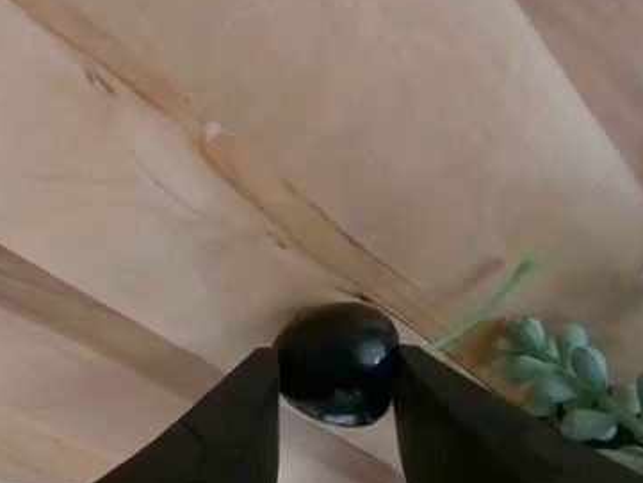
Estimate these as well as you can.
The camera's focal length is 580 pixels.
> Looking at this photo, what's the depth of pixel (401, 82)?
98 mm
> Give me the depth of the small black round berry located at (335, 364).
108 mm
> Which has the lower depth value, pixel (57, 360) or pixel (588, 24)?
pixel (588, 24)
